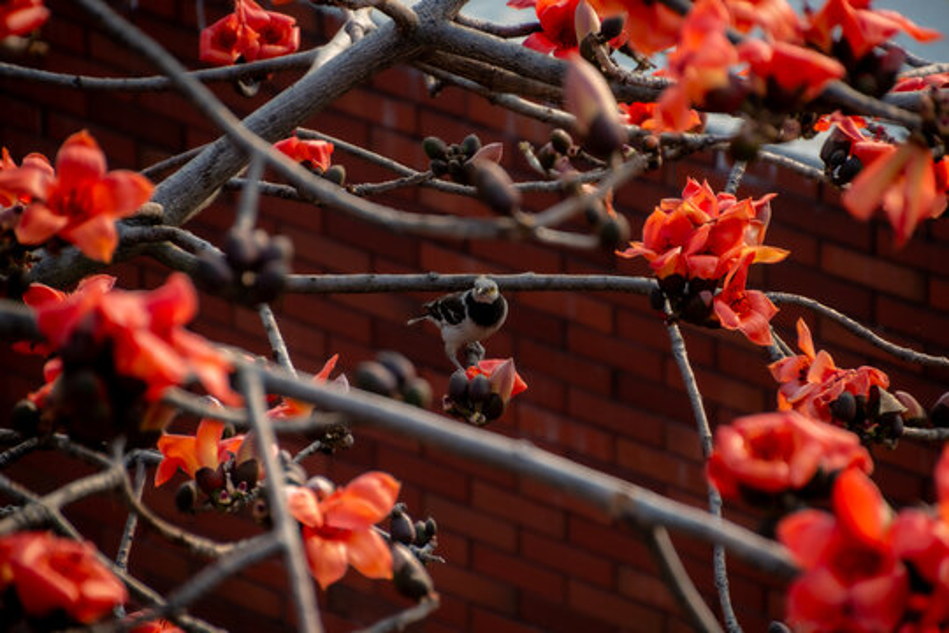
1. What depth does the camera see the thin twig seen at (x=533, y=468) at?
Around 1.24 m
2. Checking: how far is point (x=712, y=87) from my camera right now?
Around 1.44 m
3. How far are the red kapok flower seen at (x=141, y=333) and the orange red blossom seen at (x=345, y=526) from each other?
Around 0.38 m
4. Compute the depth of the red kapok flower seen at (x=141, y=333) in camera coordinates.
Around 1.23 m
